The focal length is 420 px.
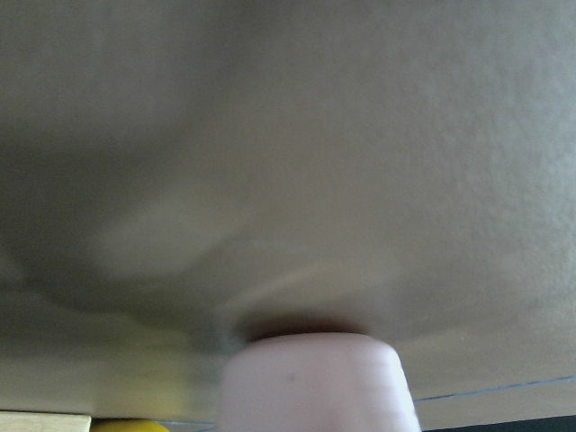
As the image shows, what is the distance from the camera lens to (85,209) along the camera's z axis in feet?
0.213

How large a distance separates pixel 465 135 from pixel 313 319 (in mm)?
79

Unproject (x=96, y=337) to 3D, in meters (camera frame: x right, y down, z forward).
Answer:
(-0.059, 0.038, 0.126)

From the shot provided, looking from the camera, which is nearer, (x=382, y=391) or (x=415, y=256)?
(x=415, y=256)

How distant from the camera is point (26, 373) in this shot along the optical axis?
0.163 metres

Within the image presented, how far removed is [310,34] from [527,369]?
0.239 meters

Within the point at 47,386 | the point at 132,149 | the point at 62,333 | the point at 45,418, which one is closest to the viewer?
the point at 132,149

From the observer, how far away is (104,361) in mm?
153

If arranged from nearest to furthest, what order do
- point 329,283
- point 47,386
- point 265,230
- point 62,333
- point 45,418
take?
1. point 265,230
2. point 329,283
3. point 62,333
4. point 47,386
5. point 45,418

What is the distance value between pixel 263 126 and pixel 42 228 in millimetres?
44

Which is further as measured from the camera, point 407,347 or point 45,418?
point 45,418

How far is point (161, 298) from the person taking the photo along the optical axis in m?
0.100

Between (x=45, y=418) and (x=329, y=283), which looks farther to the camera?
(x=45, y=418)

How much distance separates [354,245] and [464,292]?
0.045 meters

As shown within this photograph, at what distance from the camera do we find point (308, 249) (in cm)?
8.2

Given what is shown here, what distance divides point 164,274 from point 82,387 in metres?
0.146

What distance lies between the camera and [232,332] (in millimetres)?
129

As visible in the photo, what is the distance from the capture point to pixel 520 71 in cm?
4.6

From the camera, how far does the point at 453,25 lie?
40 mm

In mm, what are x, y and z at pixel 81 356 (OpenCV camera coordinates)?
(-72, 50, 145)

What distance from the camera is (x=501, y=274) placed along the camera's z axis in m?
0.099

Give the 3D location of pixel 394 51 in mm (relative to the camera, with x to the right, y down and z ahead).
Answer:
(11, -17, 43)

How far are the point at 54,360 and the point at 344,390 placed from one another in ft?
0.348
